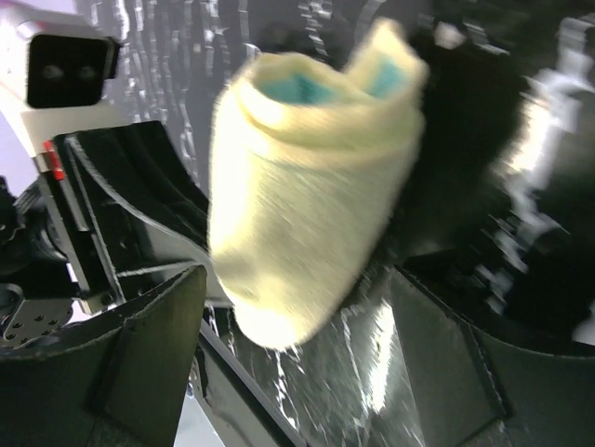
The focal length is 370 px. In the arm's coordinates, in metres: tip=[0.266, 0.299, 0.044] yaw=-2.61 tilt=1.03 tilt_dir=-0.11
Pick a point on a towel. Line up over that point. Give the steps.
Towel: pixel (314, 143)
Spot straight below the gripper: (296, 274)
Error right in the picture ≈ 0.031 m
Error up in the picture ≈ 0.056 m
Picture right, in the arm's axes = (cos(yaw), sin(yaw)) = (cos(-2.61), sin(-2.61)) = (-0.862, -0.507)
Picture up, in the arm's axes = (-sin(yaw), cos(yaw)) = (0.507, -0.862)
Move = error right × picture right + error up × picture up = 0.031 × (-0.862, -0.507) + 0.056 × (0.507, -0.862) = (0.002, -0.064) m
Goal = tip + move = (0.266, 0.299) + (0.002, -0.064) = (0.268, 0.235) m
Distance to move = √(0.002² + (-0.064)²) = 0.064 m
Lined up before moving (within 0.02 m)? 0.064 ≥ 0.02, so no
